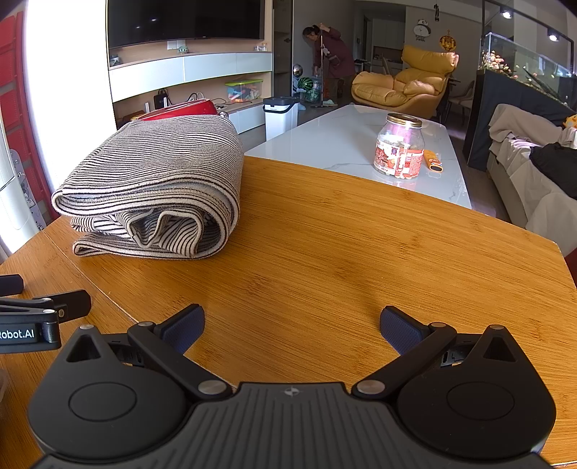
[request] Which is the far one, point (236,288) or point (377,254)?
[A] point (377,254) [B] point (236,288)
[reply] A
[request] Which is the far one, point (310,91) or point (457,166)?
[A] point (457,166) [B] point (310,91)
[reply] B
[request] Which is the far one, point (103,138) or point (366,193)?
[A] point (103,138) [B] point (366,193)
[reply] A
